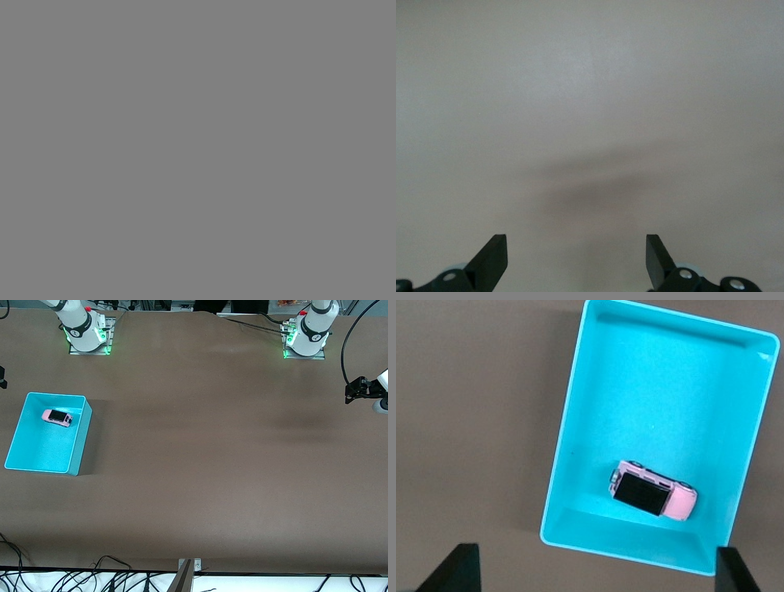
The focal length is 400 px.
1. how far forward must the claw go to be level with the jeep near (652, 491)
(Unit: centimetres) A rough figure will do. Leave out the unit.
38
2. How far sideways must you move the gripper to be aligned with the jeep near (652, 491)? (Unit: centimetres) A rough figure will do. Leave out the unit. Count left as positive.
-5
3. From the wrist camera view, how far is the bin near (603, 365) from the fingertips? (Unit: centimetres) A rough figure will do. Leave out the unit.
43
